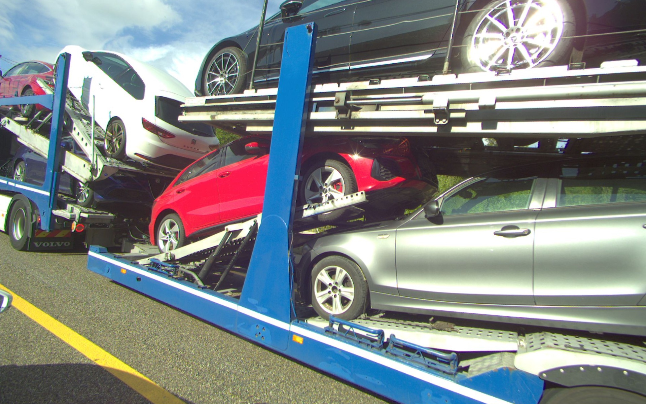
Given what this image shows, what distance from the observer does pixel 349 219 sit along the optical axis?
3176 millimetres

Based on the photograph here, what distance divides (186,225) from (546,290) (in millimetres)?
4041

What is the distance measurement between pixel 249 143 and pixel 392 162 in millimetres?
1881

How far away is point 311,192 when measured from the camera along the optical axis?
296cm

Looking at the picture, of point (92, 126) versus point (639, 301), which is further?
point (92, 126)

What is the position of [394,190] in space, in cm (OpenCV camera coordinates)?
(64, -18, 304)

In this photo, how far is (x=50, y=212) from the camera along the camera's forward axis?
5.72 meters

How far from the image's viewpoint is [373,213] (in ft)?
10.7

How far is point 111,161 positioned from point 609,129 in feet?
19.6

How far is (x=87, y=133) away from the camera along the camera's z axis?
5.58 m

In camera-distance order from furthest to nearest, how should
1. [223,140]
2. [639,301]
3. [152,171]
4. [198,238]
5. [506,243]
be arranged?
[223,140], [152,171], [198,238], [506,243], [639,301]

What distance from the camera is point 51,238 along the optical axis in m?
6.07

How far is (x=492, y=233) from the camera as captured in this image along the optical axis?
2517 mm

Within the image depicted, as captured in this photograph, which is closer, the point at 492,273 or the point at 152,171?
the point at 492,273

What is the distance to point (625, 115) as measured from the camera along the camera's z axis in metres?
2.02

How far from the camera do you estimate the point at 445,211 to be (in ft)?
9.14

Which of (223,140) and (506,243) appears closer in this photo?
(506,243)

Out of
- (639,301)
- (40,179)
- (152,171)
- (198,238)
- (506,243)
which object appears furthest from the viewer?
(40,179)

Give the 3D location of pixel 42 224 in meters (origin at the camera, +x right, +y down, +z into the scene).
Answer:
(-5.05, 0.24, 5.95)

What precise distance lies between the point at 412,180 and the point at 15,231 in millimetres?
7503

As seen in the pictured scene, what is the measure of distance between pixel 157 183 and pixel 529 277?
6.11 metres

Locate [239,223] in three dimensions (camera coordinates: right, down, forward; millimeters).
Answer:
(-1026, 137, 3997)

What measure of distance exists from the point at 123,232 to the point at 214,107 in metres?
3.94
